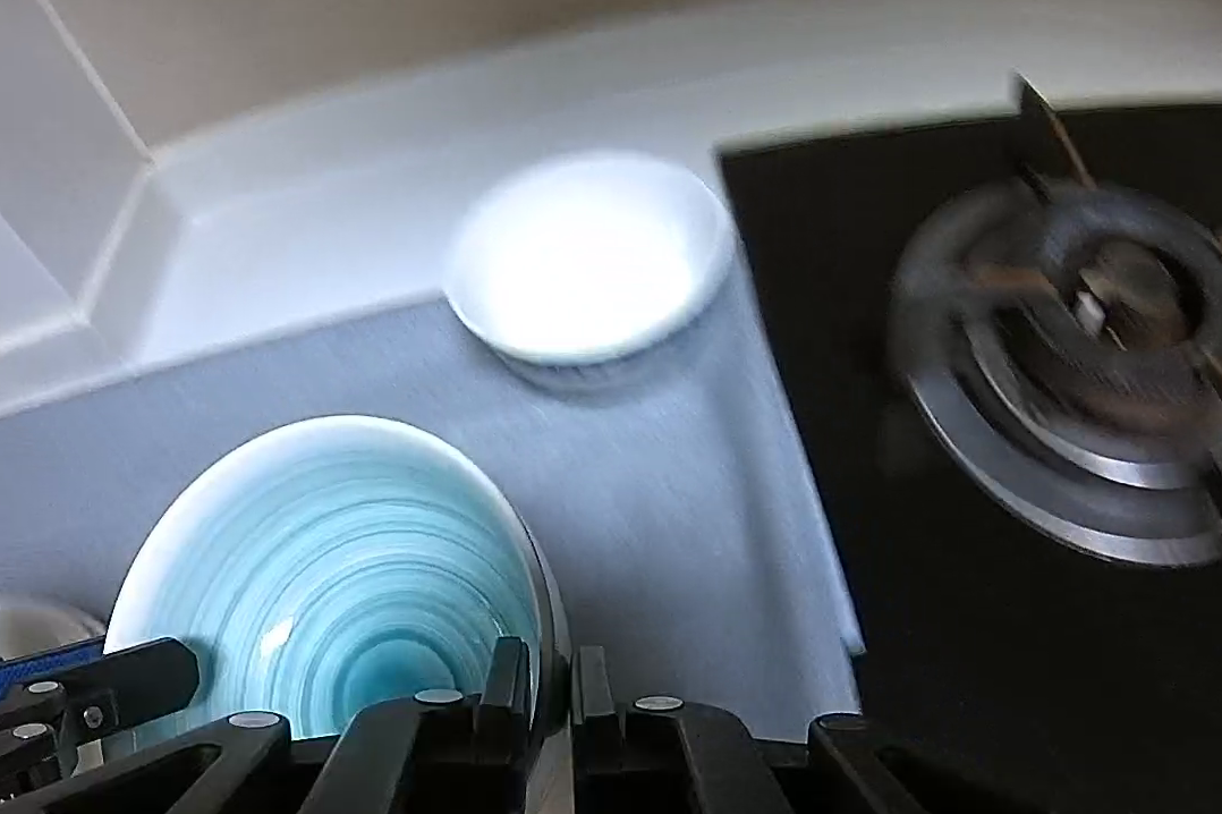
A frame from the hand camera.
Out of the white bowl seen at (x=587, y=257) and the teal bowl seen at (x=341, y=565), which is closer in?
The teal bowl.

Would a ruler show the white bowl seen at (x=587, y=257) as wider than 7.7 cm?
Yep.

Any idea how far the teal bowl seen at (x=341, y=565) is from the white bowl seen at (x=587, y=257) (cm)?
22.6 cm.

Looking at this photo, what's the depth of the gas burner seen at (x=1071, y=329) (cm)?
27.7 cm.

